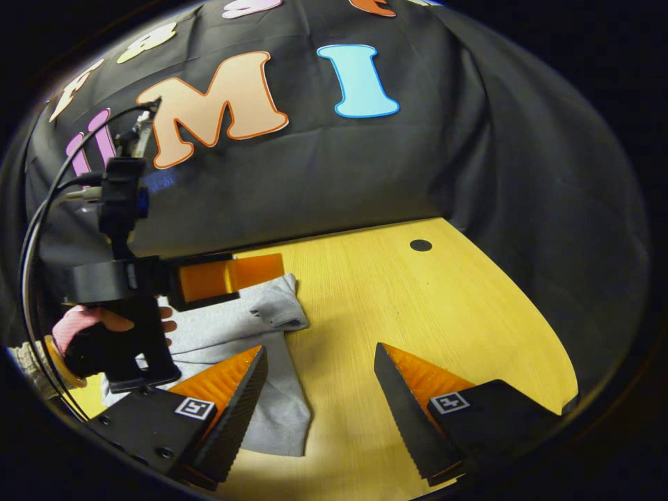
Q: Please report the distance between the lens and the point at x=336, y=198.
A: 0.557 m.
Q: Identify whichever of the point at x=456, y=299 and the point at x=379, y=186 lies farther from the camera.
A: The point at x=379, y=186.
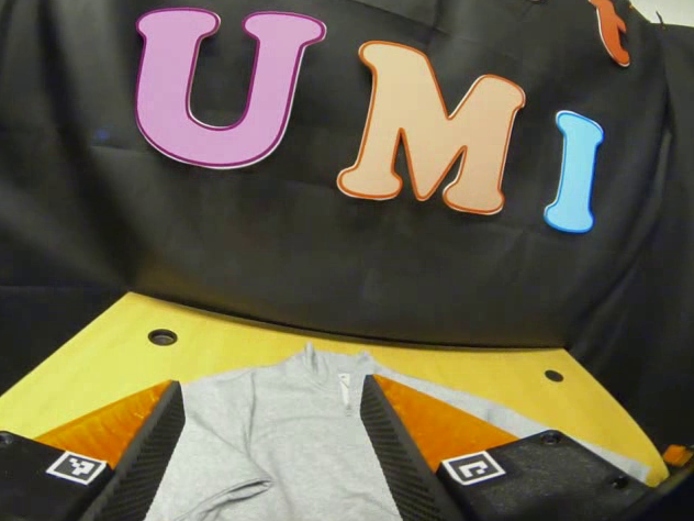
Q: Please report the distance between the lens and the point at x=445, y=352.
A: 0.683 m.
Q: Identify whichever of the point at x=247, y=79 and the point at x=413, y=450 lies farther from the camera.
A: The point at x=247, y=79.
